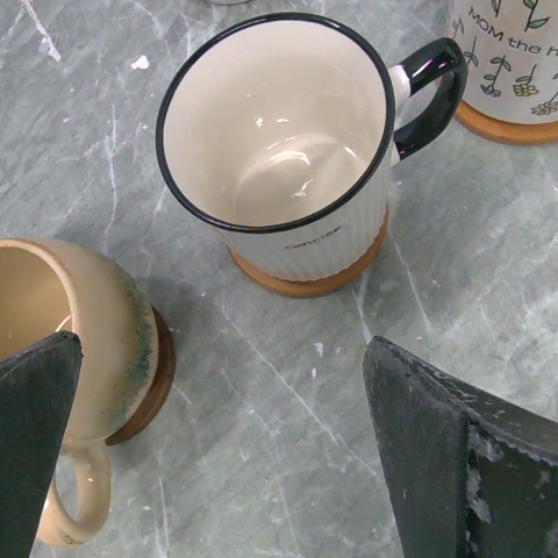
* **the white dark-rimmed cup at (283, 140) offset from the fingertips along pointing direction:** 0.13 m
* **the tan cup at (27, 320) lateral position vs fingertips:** 0.11 m to the left
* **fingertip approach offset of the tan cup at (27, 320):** 0.07 m
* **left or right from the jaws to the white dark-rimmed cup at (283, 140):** right
